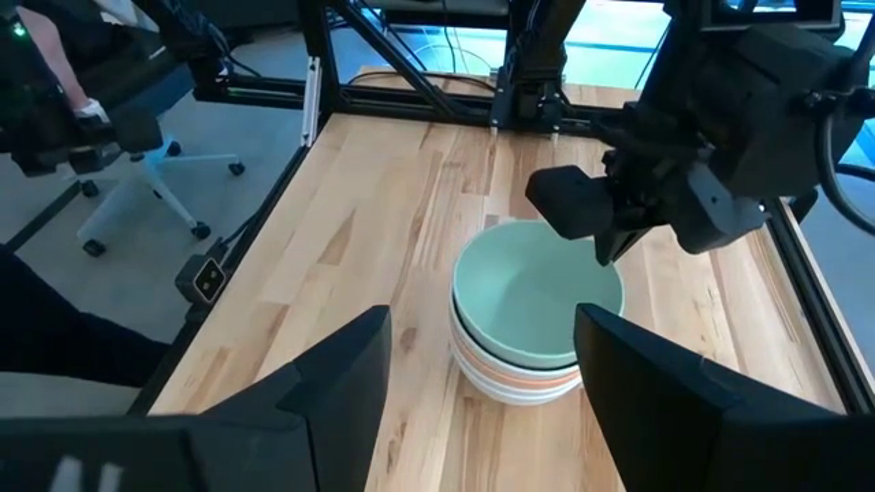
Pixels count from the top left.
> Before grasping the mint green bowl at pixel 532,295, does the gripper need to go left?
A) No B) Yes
A)
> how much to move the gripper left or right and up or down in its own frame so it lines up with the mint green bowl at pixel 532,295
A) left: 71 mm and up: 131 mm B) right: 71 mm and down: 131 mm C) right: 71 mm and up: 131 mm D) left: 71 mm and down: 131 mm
B)
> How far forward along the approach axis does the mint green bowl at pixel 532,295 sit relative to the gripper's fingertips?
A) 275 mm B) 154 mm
A)
